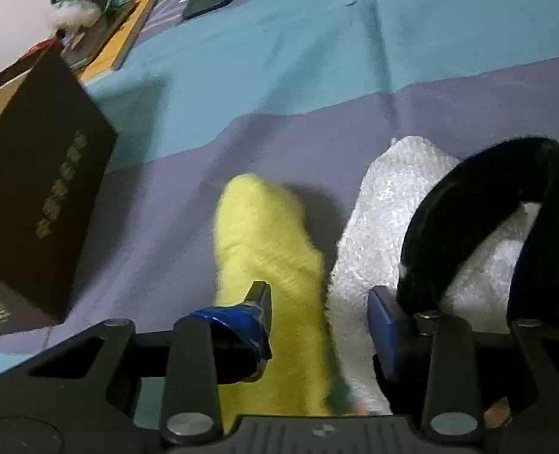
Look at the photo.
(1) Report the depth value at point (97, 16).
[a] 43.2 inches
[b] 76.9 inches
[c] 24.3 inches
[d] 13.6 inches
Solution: [c] 24.3 inches
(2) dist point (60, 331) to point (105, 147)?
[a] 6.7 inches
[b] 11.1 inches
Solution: [a] 6.7 inches
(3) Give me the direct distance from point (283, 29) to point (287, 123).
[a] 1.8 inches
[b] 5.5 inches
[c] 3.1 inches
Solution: [b] 5.5 inches
